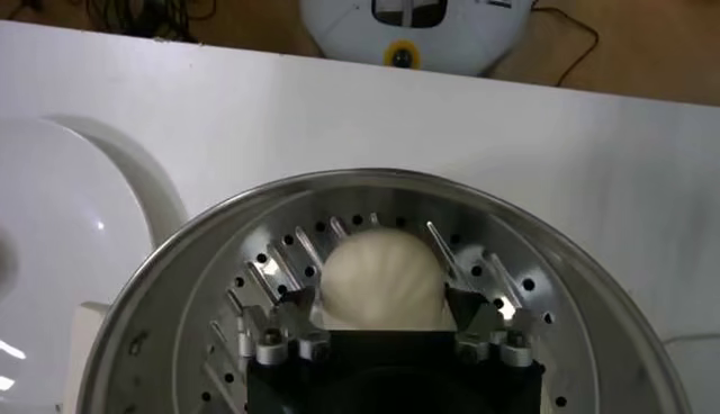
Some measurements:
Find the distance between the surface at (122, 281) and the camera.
0.410 meters
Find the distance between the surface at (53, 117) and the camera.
0.411 meters
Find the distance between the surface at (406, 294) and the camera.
0.206 meters
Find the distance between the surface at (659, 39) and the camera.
1.019 meters
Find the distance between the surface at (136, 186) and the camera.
0.409 meters
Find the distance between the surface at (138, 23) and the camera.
1.137 meters
